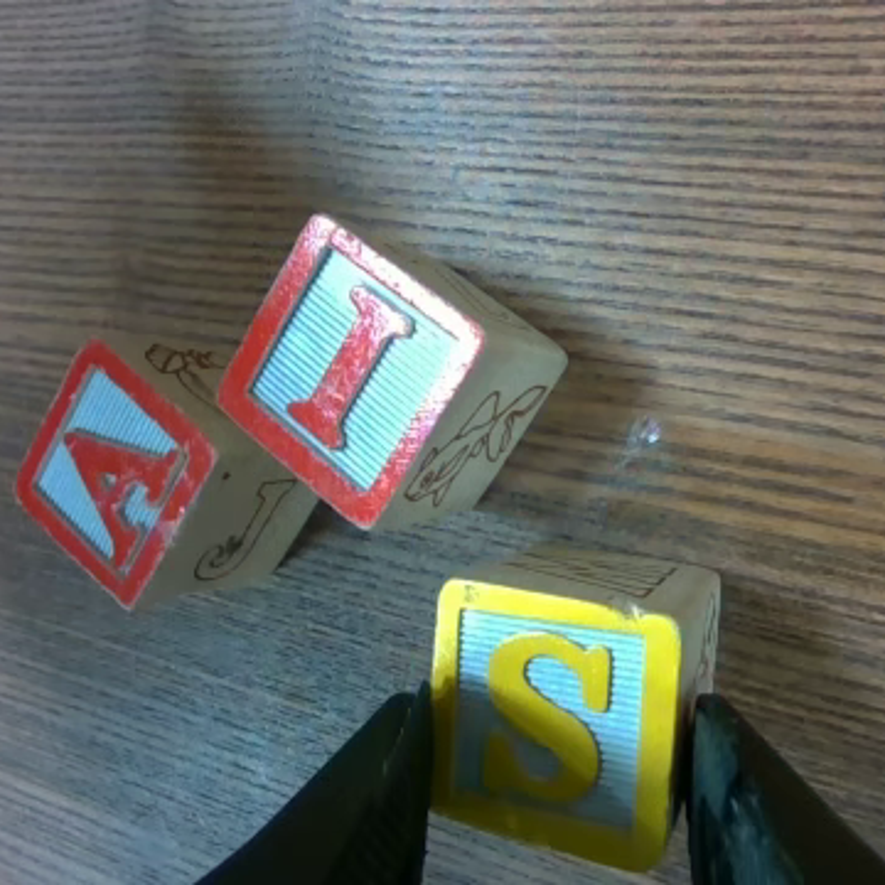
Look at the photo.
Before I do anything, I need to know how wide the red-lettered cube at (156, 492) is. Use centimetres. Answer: Roughly 4.2 centimetres.
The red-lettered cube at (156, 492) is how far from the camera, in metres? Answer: Roughly 0.110 metres.
